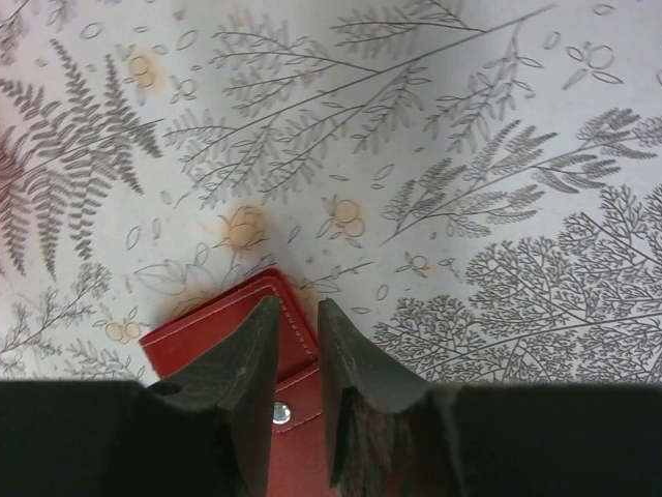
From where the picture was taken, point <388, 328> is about 195 mm away.
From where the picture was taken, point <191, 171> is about 194 mm away.
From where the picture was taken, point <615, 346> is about 184 mm away.
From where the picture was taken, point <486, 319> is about 189 mm away.
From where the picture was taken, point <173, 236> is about 201 mm away.
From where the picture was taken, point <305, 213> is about 191 mm away.
